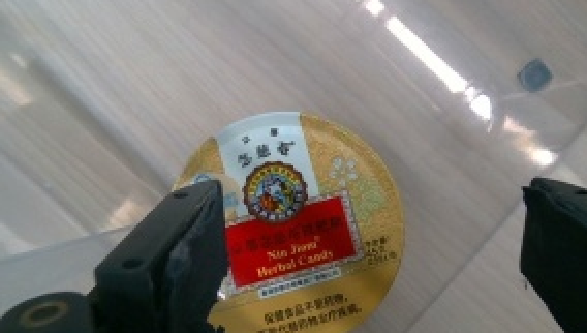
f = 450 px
How far is it from the surface at (116, 327) over to the surface at (9, 168)?
Roughly 11.5 centimeters in a straight line.
closer one? the surface at (3, 40) / the surface at (379, 269)
Closer: the surface at (379, 269)
Which sits in front relative to the camera, the surface at (36, 300) or the surface at (430, 189)?
the surface at (36, 300)
The surface at (36, 300) and the surface at (379, 269): distance?
roughly 8.7 centimeters
Which has more distance from the camera: the surface at (337, 129) or the surface at (9, 168)?
That would be the surface at (9, 168).
Could you estimate how far the surface at (116, 327) is from the camera?
I'd say 6.8 centimeters.
Tell me how far it is between the surface at (3, 40) and the surface at (430, 189).
approx 15.4 centimeters
